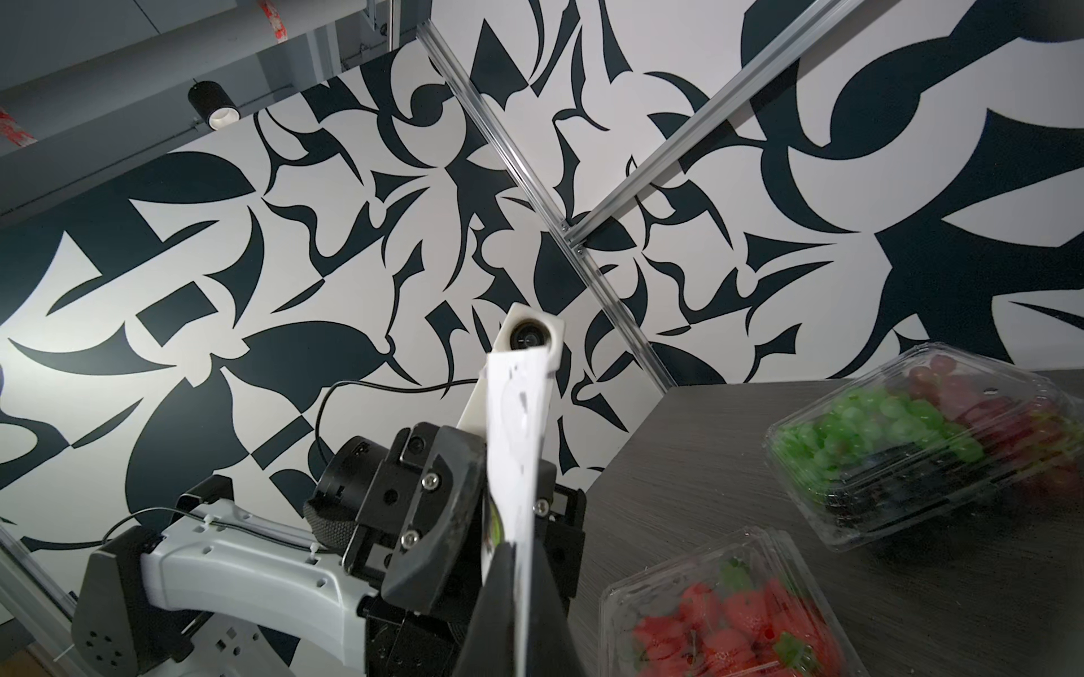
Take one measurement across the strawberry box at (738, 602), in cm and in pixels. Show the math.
True span ≈ 20.4 cm
Endpoints: (602, 602), (826, 602)
Span in pixels = 826 - 602 = 224 px
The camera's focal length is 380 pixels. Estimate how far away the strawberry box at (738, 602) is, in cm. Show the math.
Distance = focal length * true span / span in pixels = 380 * 20.4 / 224 = 34.6 cm
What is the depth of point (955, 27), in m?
0.327
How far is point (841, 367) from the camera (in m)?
0.574
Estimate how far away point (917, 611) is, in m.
0.301
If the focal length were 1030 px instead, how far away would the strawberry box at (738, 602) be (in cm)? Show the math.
Distance = focal length * true span / span in pixels = 1030 * 20.4 / 224 = 93.8 cm
